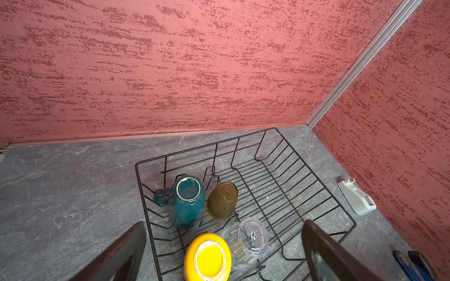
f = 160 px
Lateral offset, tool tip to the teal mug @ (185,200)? 7.1 centimetres to the left
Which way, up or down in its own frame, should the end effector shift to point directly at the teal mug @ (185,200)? down
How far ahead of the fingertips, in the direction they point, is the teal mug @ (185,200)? approximately 15.3 centimetres
